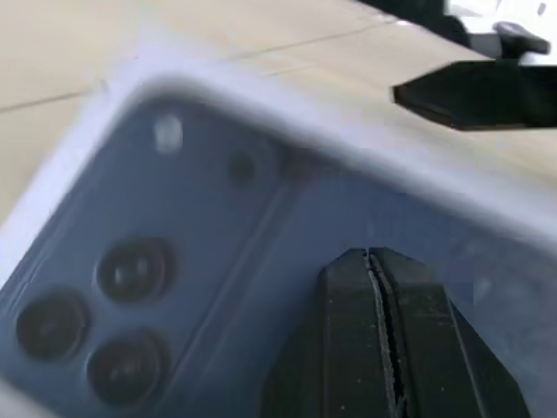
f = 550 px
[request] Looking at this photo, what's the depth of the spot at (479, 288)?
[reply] 10.0 centimetres
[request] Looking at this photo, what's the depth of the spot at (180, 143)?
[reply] 11.4 centimetres
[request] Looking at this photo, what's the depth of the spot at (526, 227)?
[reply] 9.9 centimetres
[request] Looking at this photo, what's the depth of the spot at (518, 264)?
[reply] 9.8 centimetres
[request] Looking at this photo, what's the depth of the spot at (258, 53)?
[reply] 41.5 centimetres
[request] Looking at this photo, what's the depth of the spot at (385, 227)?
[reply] 10.6 centimetres
